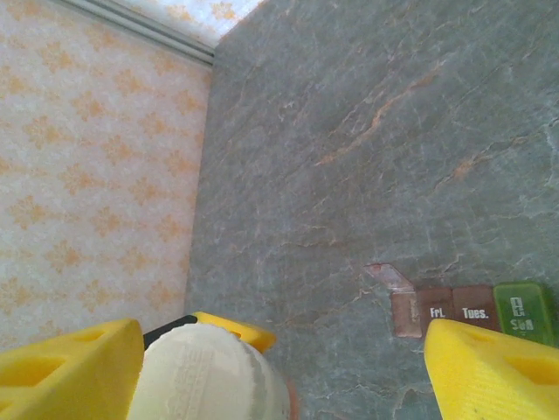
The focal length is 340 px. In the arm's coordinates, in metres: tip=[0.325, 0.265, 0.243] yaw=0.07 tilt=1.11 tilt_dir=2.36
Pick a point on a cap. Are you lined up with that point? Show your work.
Cap: pixel (204, 376)
Spot straight below the gripper: (543, 318)
Error right in the picture ~ -0.024 m
Error up in the picture ~ -0.012 m
Picture right, in the arm's axes = (cos(yaw), sin(yaw)) = (cos(0.07), sin(0.07)) = (0.998, 0.070)
Picture up, in the arm's axes = (-sin(yaw), cos(yaw)) = (-0.070, 0.998)
Move = error right * picture right + error up * picture up = -0.024 * (0.998, 0.070) + (-0.012) * (-0.070, 0.998) = (-0.023, -0.014) m
Goal = tip + move = (0.325, 0.265) + (-0.023, -0.014) = (0.302, 0.251) m
Length of the move = sqrt((-0.023)**2 + (-0.014)**2) = 0.027 m
Lined up (within 0.02 m)? 0.027 >= 0.02, so no
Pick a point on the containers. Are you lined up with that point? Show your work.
Containers: pixel (472, 309)
Spot straight below the gripper: (543, 318)
Error right in the picture ~ -0.043 m
Error up in the picture ~ 0.005 m
Picture right, in the arm's axes = (cos(yaw), sin(yaw)) = (cos(0.07), sin(0.07)) = (0.998, 0.070)
Picture up, in the arm's axes = (-sin(yaw), cos(yaw)) = (-0.070, 0.998)
Move = error right * picture right + error up * picture up = -0.043 * (0.998, 0.070) + 0.005 * (-0.070, 0.998) = (-0.043, 0.002) m
Goal = tip + move = (0.325, 0.265) + (-0.043, 0.002) = (0.282, 0.267) m
Length of the move = sqrt((-0.043)**2 + 0.002**2) = 0.043 m
Lined up (within 0.02 m)? 0.043 >= 0.02, so no
